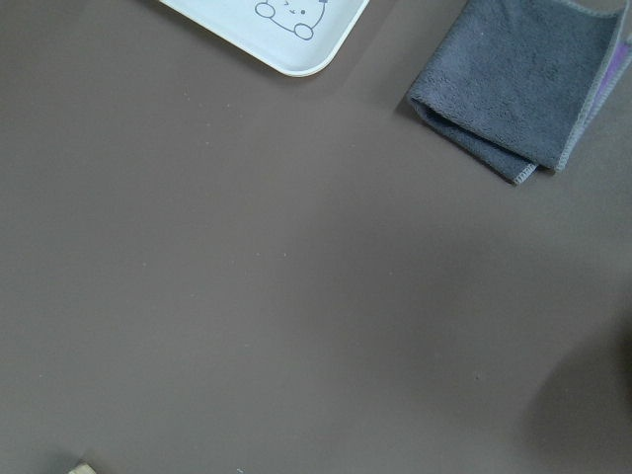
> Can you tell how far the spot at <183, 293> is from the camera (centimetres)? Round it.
Maybe 39 cm.
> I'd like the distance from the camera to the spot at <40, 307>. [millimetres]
I'd estimate 420 mm.
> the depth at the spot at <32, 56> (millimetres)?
The camera is 442 mm from the spot at <32, 56>.
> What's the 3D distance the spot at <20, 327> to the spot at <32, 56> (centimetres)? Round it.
That's roughly 26 cm.
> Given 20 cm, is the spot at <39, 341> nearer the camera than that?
No
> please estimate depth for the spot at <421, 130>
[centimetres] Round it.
Approximately 37 cm.
